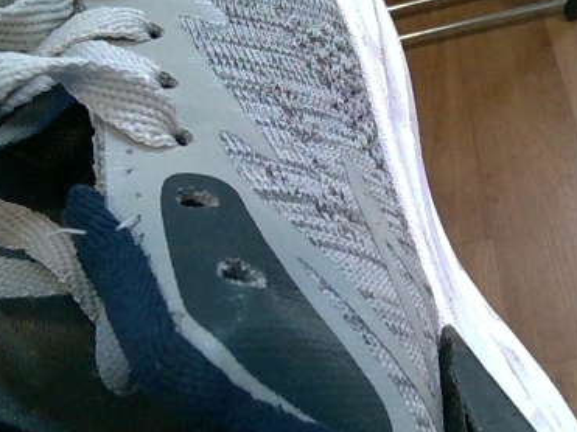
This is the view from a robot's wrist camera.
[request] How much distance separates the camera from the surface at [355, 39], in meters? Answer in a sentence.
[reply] Measured from the camera, the surface at [355, 39] is 0.121 m away.
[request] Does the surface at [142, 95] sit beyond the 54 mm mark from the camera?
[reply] yes
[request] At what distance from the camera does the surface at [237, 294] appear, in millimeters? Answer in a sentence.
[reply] Measured from the camera, the surface at [237, 294] is 66 mm away.
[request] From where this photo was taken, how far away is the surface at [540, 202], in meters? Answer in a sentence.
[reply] The distance from the camera to the surface at [540, 202] is 0.596 m.
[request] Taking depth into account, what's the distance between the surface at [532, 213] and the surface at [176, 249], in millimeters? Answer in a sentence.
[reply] Taking depth into account, the surface at [532, 213] and the surface at [176, 249] are 583 mm apart.
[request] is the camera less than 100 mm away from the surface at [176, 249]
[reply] yes
